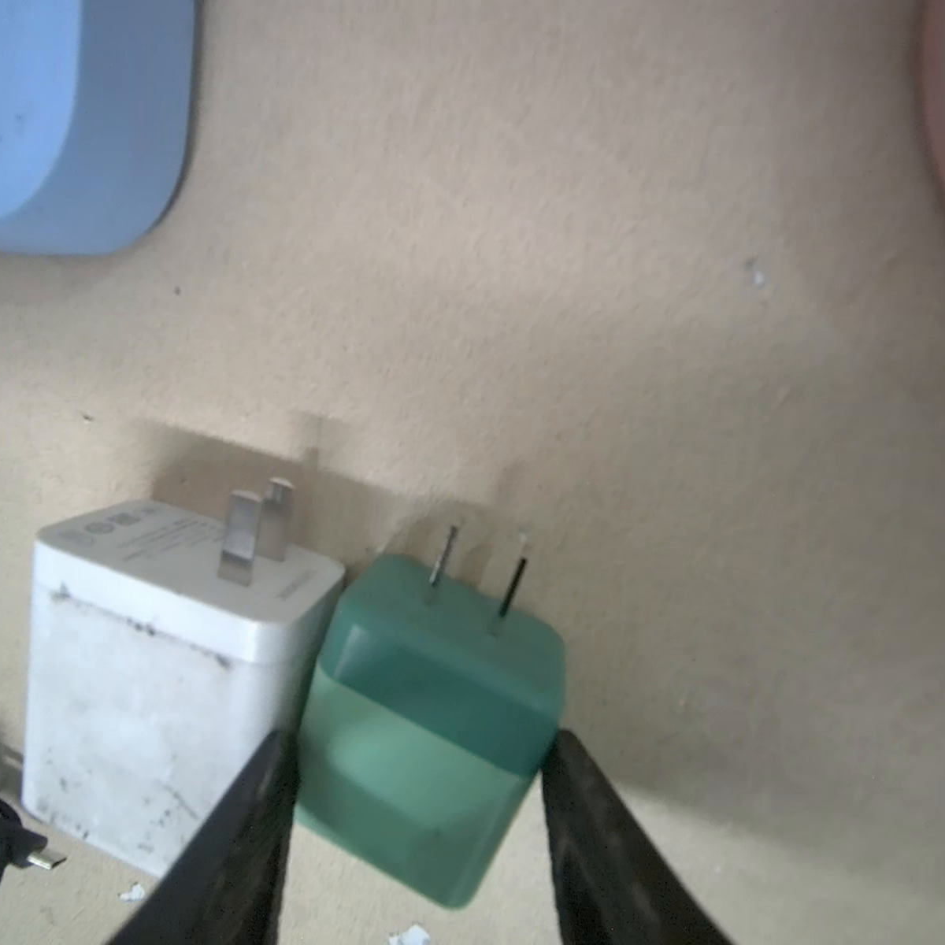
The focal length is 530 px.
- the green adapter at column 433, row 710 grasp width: 0.039m
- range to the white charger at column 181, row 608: 0.090m
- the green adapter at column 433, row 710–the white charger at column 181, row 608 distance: 0.045m
